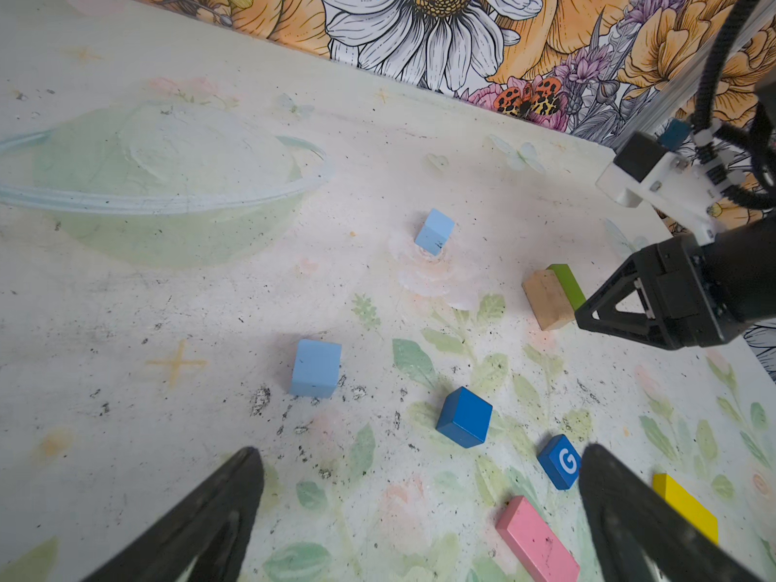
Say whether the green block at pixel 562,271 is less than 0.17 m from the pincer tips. Nope
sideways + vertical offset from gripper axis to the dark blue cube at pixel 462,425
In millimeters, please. 31 mm right, then 116 mm down
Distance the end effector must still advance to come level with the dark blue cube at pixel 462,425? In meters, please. Approx. 0.114 m
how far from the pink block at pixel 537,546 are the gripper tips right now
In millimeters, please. Approx. 214 mm
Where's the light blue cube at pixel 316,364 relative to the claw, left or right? Left
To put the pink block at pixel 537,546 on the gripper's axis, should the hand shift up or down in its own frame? Down
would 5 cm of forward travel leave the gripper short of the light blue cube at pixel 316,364 Yep
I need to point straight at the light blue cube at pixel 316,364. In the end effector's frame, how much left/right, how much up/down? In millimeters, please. 72 mm left, then 64 mm down
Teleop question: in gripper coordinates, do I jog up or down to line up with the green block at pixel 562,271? Down
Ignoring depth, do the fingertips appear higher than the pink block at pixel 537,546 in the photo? Yep
